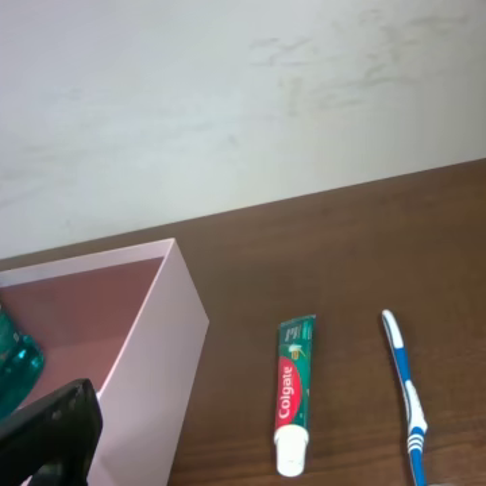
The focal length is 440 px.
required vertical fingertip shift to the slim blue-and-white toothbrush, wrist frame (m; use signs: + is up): -0.136
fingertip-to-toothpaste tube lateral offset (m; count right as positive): -0.012
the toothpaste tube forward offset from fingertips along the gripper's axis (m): 0.224
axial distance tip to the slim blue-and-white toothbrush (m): 0.121
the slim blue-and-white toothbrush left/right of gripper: right
